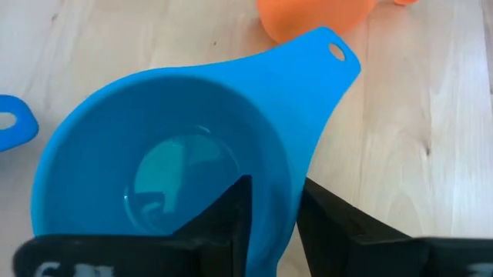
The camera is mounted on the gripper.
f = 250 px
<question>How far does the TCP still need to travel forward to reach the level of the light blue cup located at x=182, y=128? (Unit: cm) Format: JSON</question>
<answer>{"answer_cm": 2.8}</answer>
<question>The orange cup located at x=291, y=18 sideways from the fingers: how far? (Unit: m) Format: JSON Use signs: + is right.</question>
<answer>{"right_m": 0.014}</answer>
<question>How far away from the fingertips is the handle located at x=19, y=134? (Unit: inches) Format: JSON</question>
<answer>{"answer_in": 4.8}</answer>
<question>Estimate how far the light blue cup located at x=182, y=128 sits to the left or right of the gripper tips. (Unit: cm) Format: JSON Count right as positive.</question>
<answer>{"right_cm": -4.5}</answer>
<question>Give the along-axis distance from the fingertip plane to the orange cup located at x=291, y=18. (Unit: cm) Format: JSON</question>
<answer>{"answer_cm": 5.8}</answer>
